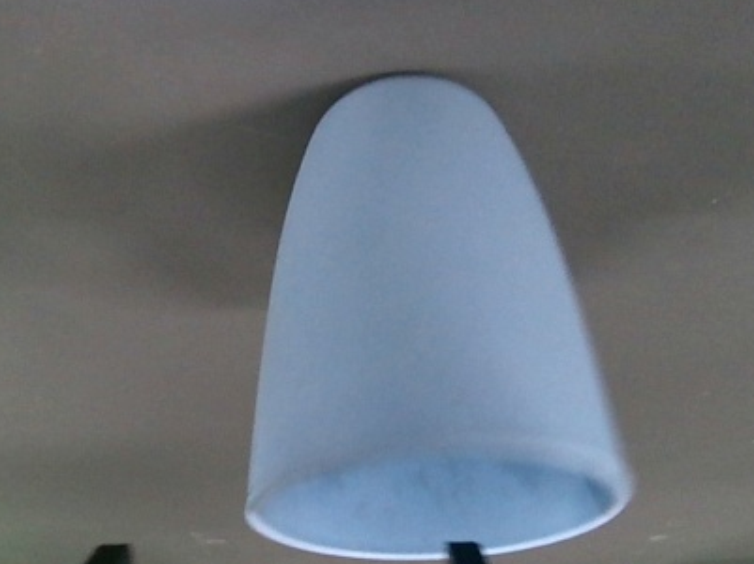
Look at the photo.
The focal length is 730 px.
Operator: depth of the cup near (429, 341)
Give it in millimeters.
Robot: The depth is 130 millimeters.
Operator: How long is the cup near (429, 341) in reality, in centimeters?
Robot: 11.4 centimeters.
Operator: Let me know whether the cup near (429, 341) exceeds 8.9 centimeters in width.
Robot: no
